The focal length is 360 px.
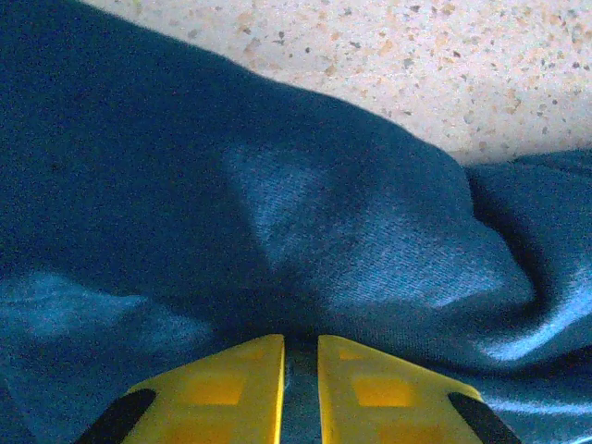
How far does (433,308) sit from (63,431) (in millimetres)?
102

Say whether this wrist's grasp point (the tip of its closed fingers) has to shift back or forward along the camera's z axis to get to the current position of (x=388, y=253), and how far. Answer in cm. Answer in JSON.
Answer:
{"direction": "back", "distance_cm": 1.7}

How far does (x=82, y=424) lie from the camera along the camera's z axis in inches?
3.77

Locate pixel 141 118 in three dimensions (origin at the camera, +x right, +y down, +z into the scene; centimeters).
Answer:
(-3.0, -2.0, 6.9)

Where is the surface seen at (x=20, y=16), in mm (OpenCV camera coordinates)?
(-53, -39, 68)

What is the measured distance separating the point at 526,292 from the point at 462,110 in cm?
6.4

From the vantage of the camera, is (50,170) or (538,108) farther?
(538,108)

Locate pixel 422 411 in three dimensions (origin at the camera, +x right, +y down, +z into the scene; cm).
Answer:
(2.1, 3.1, 5.8)

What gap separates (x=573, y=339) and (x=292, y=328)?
0.08 metres

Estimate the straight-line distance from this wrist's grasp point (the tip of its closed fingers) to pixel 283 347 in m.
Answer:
0.009

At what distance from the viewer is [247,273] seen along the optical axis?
0.266ft

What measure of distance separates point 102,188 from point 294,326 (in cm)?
5.4

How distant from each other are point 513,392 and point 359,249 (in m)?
0.07

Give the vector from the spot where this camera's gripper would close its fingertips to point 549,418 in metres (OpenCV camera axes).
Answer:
(0.071, 0.022, 0.008)

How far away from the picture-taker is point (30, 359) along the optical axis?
0.291 feet

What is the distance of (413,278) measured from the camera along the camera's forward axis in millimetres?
78

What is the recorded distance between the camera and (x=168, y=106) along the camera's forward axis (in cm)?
7.0

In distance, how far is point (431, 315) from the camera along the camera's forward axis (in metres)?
0.09

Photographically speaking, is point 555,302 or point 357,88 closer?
point 555,302

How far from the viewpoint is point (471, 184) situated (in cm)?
8.8

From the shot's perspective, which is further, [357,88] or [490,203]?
[357,88]

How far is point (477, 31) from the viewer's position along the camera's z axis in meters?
0.11

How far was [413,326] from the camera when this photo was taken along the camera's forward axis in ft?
0.29

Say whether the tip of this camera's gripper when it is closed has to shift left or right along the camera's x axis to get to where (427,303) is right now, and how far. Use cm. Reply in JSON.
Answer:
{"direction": "right", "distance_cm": 2.9}
